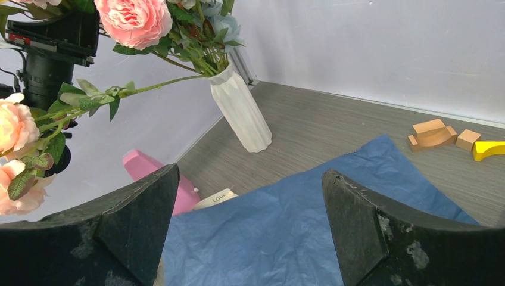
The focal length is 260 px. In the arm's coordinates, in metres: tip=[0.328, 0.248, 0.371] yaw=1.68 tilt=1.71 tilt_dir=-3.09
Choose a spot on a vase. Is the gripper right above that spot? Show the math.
Vase: pixel (232, 95)
Going straight down, the gripper lands: below the image
Error right in the image ≈ -0.109 m
Error up in the image ≈ 0.385 m
Image right, in the arm's axes = (cos(yaw), sin(yaw)) = (cos(1.68), sin(1.68)) = (-0.109, 0.994)
Image up, in the arm's axes = (-sin(yaw), cos(yaw)) = (-0.994, -0.109)
Move = error right × image right + error up × image up = -0.109 × (-0.109, 0.994) + 0.385 × (-0.994, -0.109) = (-0.371, -0.150) m
New position = tip + move = (0.328, 0.248) + (-0.371, -0.150) = (-0.043, 0.098) m
Distance to move = √((-0.371)² + (-0.150)²) = 0.400 m
Lined up (within 0.02 m)? 0.400 ≥ 0.02, so no
